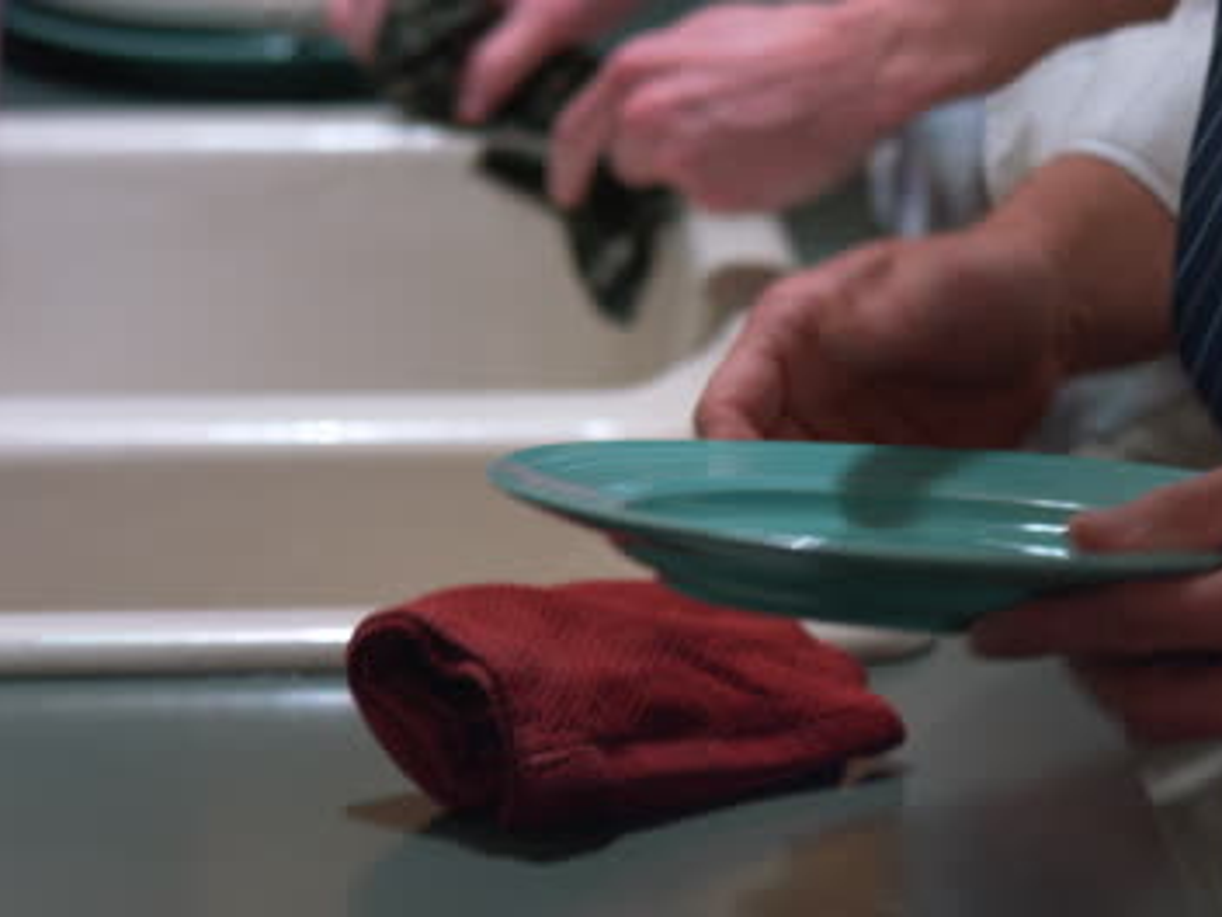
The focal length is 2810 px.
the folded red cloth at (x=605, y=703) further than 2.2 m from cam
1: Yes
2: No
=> 2
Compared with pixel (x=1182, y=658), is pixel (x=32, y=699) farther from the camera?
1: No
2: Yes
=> 2
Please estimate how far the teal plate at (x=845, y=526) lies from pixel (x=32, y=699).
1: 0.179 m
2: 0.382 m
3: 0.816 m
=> 2
